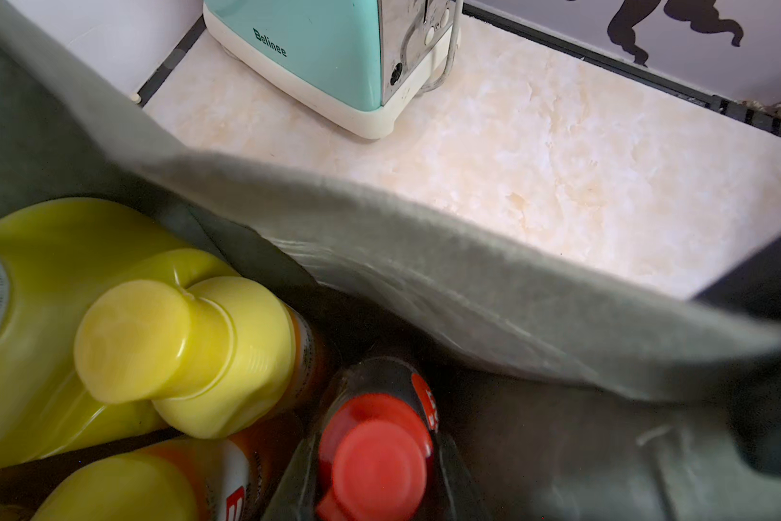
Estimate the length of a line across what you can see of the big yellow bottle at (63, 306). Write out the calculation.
True size ≈ 7.8 cm
Edges: (43, 203), (90, 445)
Size in the image = √((90 − 43)² + (445 − 203)²) = 247 px
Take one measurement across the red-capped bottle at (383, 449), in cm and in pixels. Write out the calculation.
True size ≈ 2.6 cm
Edges: (321, 436), (430, 459)
Size in the image = √((430 − 321)² + (459 − 436)²) = 111 px
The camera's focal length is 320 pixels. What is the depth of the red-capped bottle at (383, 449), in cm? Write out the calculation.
Depth = focal length × true size ÷ size in the image = 320 × 2.6 ÷ 111 = 7.5 cm
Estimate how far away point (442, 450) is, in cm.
8.4
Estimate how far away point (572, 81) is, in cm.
39.1
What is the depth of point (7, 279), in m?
0.09
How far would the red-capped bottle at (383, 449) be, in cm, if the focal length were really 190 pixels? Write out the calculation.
Depth = focal length × true size ÷ size in the image = 190 × 2.6 ÷ 111 = 4.5 cm
